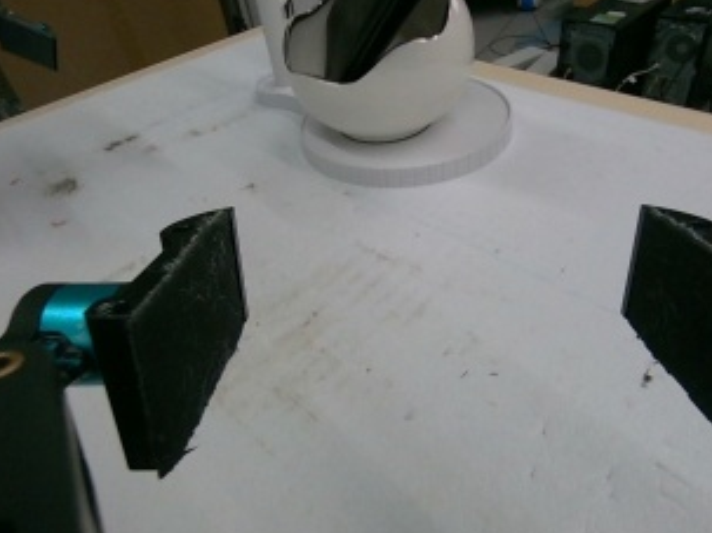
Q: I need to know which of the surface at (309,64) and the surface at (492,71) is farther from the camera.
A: the surface at (492,71)
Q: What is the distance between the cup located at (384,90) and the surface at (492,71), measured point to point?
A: around 25.7 cm
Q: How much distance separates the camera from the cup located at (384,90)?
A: around 32.0 cm
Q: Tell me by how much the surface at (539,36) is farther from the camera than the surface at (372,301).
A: around 211.1 cm
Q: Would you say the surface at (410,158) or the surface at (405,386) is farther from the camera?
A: the surface at (410,158)
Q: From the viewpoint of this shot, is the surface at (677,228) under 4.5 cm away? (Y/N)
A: N
